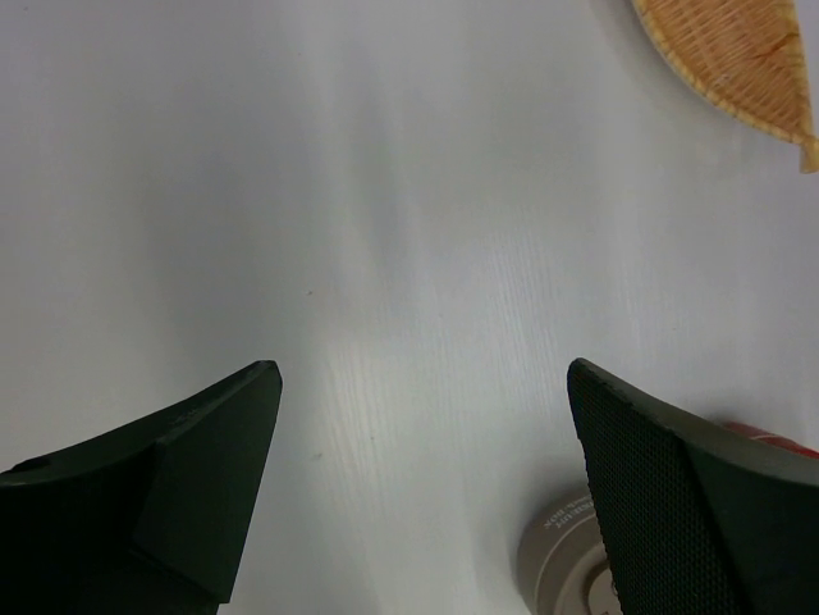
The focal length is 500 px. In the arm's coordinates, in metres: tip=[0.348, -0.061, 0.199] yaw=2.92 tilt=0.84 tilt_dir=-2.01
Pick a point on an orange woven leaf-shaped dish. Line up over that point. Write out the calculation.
Orange woven leaf-shaped dish: pixel (736, 58)
Where the gripper would land: (360, 322)
Offset right in the picture ≈ 0.265 m
Offset up in the picture ≈ 0.181 m
Picture right, in the arm's axes = (cos(yaw), sin(yaw)) = (cos(2.92), sin(2.92)) = (-0.976, 0.220)
Picture up, in the arm's axes = (-sin(yaw), cos(yaw)) = (-0.220, -0.976)
Move = offset right · picture right + offset up · picture up = 0.265 · (-0.976, 0.220) + 0.181 · (-0.220, -0.976) = (-0.298, -0.118) m
Goal = tip + move = (0.348, -0.061) + (-0.298, -0.118) = (0.050, -0.179) m
Length of the move = √((-0.298)² + (-0.118)²) = 0.321 m
Lined up before the move (within 0.02 m)? 0.321 ≥ 0.02, so no
